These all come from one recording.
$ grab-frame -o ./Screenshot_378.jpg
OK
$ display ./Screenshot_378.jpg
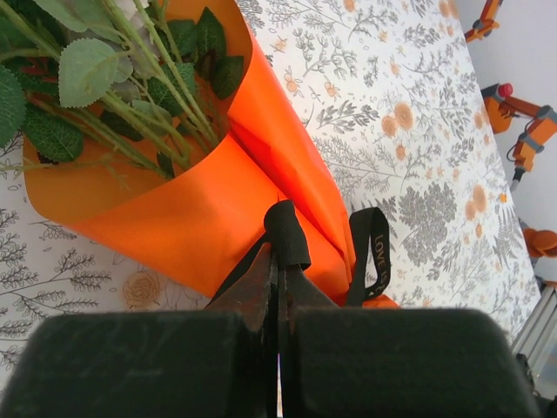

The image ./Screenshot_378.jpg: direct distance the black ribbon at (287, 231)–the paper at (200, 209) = 6.8cm
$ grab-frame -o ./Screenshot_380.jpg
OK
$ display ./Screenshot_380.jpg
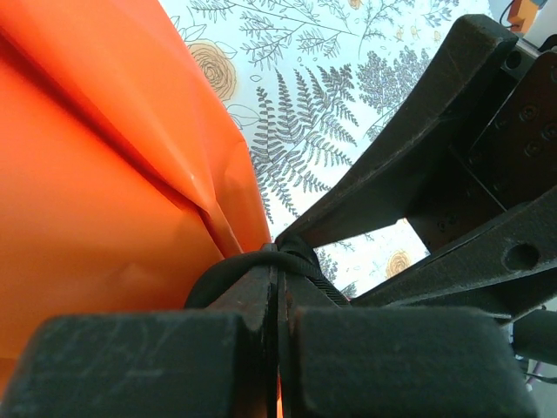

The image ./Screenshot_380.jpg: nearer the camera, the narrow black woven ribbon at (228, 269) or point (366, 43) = the narrow black woven ribbon at (228, 269)
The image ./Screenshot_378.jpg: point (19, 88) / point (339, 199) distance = 22.4cm
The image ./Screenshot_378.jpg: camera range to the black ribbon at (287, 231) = 13.2cm
